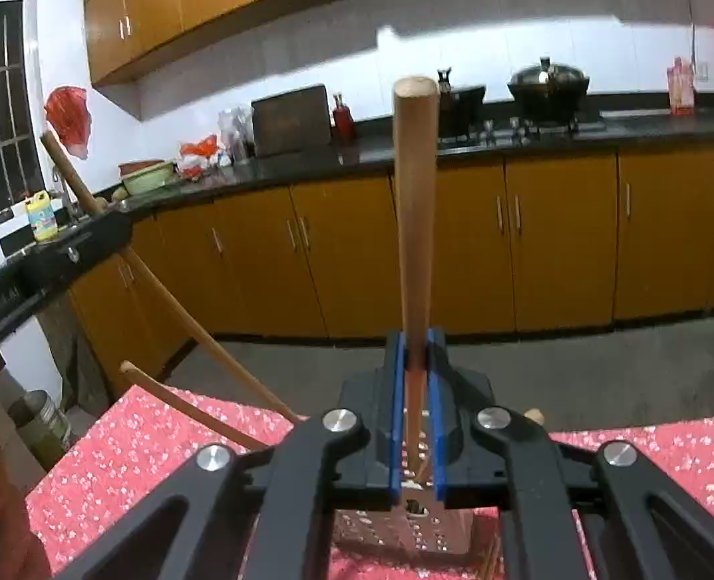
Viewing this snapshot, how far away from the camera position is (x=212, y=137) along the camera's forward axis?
204.8 cm

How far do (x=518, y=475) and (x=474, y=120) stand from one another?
152.5 cm

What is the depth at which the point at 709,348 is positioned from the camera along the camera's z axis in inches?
41.93

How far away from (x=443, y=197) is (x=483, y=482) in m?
1.27

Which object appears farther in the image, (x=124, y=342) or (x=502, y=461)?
(x=124, y=342)

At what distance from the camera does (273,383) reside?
160.6 centimetres

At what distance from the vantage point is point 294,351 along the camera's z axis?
178.0 centimetres

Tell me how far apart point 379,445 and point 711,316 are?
5.868 feet

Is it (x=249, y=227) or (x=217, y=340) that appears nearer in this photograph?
(x=249, y=227)

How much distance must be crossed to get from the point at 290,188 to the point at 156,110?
4.585ft

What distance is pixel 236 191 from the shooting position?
1509mm

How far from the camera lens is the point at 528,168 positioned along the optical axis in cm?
114.2

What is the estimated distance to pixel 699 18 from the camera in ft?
3.32

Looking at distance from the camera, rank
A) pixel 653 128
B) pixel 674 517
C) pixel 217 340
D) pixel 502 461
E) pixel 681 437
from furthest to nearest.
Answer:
pixel 217 340 → pixel 653 128 → pixel 681 437 → pixel 502 461 → pixel 674 517

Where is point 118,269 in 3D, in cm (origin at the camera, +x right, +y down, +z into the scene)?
(-101.4, -5.7, 152.2)

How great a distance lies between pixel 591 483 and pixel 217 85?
2.31 meters

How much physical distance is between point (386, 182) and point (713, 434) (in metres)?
1.18

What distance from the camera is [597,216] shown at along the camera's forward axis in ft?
3.75

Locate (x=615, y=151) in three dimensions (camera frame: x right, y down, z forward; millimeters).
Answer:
(791, -415, 1022)

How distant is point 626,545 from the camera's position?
1.81 inches

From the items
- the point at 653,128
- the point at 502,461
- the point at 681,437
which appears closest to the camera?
the point at 502,461

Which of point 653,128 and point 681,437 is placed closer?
point 681,437

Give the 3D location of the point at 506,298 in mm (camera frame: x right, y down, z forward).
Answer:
(528, 39, 1393)
